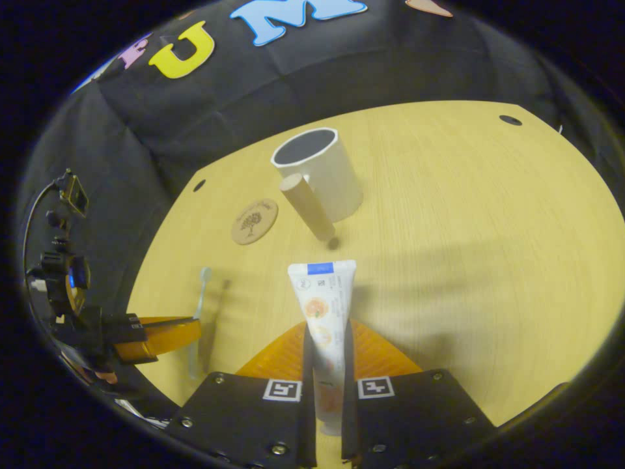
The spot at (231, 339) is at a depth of 189 mm.
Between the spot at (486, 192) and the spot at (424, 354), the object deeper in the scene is the spot at (486, 192).
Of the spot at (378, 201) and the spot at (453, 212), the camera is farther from the spot at (378, 201).
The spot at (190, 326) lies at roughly 167 mm from the camera.
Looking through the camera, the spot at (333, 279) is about 118 mm away.
